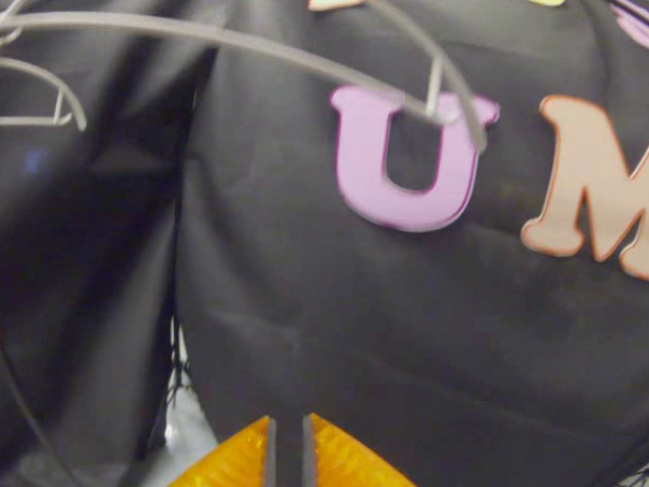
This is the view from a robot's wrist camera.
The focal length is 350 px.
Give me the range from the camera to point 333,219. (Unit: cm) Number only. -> 64.0
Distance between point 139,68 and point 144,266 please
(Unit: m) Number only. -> 0.503
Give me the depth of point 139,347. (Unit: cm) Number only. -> 66.4
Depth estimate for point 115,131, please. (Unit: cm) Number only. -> 58.1
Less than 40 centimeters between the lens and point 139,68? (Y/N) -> N
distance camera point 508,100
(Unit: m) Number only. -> 0.476
